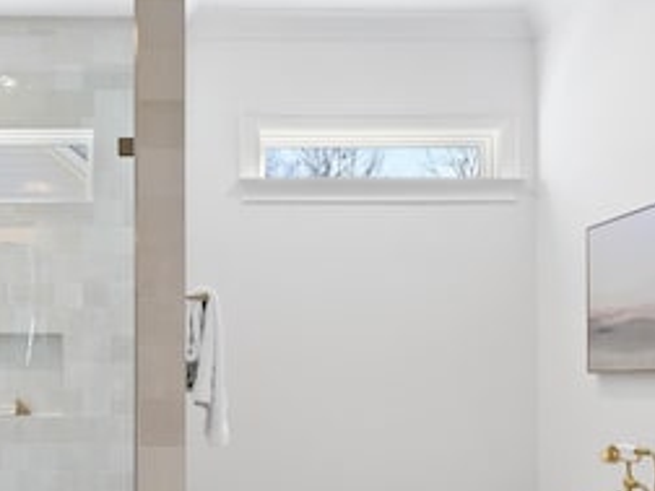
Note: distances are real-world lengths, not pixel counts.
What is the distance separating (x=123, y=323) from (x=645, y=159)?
195 centimetres

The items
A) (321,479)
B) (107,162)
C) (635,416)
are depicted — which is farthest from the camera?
(321,479)

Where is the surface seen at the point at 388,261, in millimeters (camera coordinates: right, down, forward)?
(241, 74, 4016)

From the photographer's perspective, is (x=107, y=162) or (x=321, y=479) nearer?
(x=107, y=162)

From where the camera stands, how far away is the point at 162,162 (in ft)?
7.29

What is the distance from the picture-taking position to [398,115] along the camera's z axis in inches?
162

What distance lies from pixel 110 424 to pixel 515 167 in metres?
2.52

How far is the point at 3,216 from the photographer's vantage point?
2181mm

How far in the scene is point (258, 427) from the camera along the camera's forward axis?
3.84 metres

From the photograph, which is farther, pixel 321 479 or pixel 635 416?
pixel 321 479

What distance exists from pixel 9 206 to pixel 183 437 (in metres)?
0.70

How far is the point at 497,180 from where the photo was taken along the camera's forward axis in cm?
410

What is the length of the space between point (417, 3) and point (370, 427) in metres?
1.75

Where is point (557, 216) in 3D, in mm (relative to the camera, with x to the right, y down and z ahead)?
(895, -98, 3967)

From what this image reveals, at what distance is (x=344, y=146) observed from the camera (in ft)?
13.7

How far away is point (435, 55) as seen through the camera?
419 cm

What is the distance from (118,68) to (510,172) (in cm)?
232

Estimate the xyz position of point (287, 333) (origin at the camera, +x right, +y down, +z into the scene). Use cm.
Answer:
(-17, 37, 391)

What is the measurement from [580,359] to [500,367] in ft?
1.43

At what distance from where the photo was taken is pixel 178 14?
87.8 inches

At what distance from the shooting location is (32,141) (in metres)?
2.23

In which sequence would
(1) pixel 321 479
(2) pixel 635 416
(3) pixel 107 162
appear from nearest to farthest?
(3) pixel 107 162 → (2) pixel 635 416 → (1) pixel 321 479
